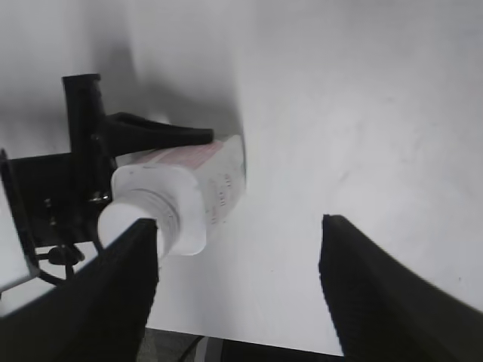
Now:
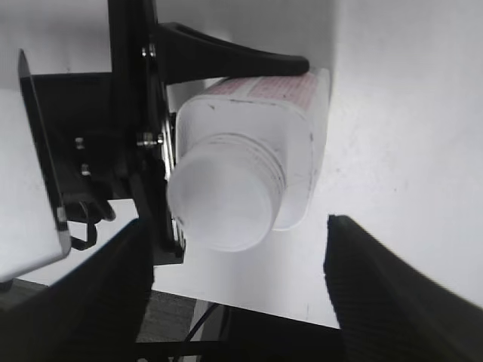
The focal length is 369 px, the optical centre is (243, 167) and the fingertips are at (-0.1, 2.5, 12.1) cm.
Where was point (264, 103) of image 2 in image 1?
[163, 167]
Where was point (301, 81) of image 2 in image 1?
[205, 148]
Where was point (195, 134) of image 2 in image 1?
[118, 191]
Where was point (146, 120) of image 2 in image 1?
[96, 183]
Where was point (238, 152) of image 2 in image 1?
[138, 200]
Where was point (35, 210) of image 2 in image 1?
[4, 248]
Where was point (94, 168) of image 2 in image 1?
[59, 219]
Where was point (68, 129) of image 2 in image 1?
[39, 193]
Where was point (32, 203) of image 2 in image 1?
[3, 244]
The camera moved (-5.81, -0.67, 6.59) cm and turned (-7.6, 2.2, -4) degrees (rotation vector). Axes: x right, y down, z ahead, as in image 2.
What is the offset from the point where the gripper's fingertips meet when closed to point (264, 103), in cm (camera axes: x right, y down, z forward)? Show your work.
Same point in image 1: (163, 167)
Lens distortion: small
Without the rotation = (163, 167) rotated by (7.6, -2.2, 4) degrees = (149, 111)
Disparity in x = 149 - 264 = -115 px
Pixels from centre = 149 - 243 = -94 px
Depth = (focal length × move right - pixels from centre × move ahead) / disparity = (369 × (-5.81) - (-94) × 6.59) / (-115) = (-2143.89 - (-619.46)) / (-115) = -1524.43 / (-115) = 13.3 cm
Right of the camera = (x - centre x) × depth / focal length = (264 - 243) × 13.3 / 369 = 0.8 cm
Down from the camera = (y - centre y) × depth / focal length = (103 - 167) × 13.3 / 369 = -2.3 cm
Offset = (right, down, depth) - fingertips = (0.8, -2.3, 13.3) - (-0.1, 2.5, 12.1) = (0.9, -4.8, 1.2) cm
Would closing now pinch that exact spot? no
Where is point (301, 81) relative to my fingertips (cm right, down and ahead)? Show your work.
Same point in image 1: (205, 148)
Lens distortion: small
Without the rotation = (205, 148) rotated by (7.6, -2.2, 4) degrees = (193, 95)
Disparity in x = 193 - 301 = -108 px
Pixels from centre = 193 - 243 = -50 px
Depth = (focal length × move right - pixels from centre × move ahead) / disparity = (369 × (-5.81) - (-50) × 6.59) / (-108) = (-2143.89 - (-329.5)) / (-108) = -1814.39 / (-108) = 16.8 cm
Right of the camera = (x - centre x) × depth / focal length = (301 - 243) × 16.8 / 369 = 2.6 cm
Down from the camera = (y - centre y) × depth / focal length = (81 - 167) × 16.8 / 369 = -3.9 cm
Offset = (right, down, depth) - fingertips = (2.6, -3.9, 16.8) - (-0.1, 2.5, 12.1) = (2.7, -6.4, 4.7) cm
Would closing now pinch that exact spot? no
